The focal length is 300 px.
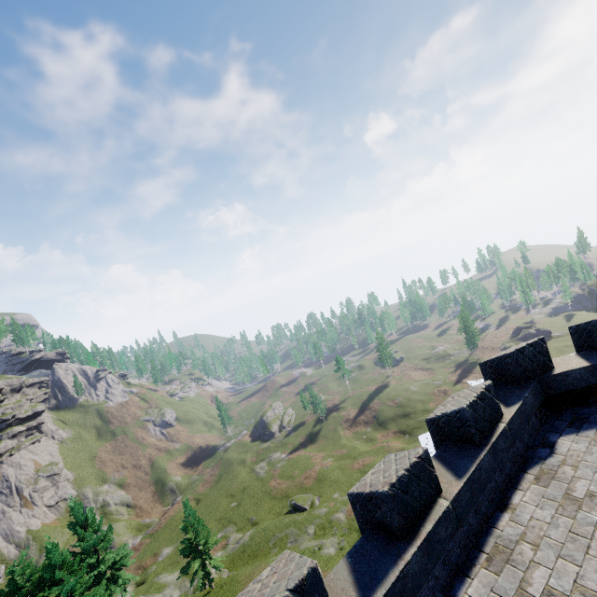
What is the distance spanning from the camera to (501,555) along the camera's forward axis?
5.29 meters

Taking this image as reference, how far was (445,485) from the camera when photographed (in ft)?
19.2

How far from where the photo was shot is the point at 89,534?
30.5m

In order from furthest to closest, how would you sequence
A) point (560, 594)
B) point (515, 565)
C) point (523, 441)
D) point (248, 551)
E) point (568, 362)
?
point (248, 551), point (568, 362), point (523, 441), point (515, 565), point (560, 594)

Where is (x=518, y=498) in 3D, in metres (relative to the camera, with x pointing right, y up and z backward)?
(4.57, -4.16, -6.21)

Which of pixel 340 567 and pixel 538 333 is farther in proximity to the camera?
pixel 538 333

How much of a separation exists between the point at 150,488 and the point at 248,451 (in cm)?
2342

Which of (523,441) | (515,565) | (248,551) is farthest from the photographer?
(248,551)

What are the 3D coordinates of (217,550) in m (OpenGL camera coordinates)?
(-11.94, -37.33, -44.16)

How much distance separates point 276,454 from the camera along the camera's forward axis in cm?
6875

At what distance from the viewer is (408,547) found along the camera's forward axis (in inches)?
193

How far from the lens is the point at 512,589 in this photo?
4738 mm

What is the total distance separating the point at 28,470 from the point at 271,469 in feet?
165

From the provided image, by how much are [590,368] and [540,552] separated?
211 inches

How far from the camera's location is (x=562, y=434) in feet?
24.5

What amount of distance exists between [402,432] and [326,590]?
68.3m

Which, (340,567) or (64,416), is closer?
(340,567)

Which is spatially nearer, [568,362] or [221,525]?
[568,362]

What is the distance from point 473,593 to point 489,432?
3.04 metres

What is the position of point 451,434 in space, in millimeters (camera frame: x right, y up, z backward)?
(3601, -3204, -7047)

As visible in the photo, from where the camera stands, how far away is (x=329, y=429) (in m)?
72.5

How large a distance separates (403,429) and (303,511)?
98.1ft

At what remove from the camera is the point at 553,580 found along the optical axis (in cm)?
466
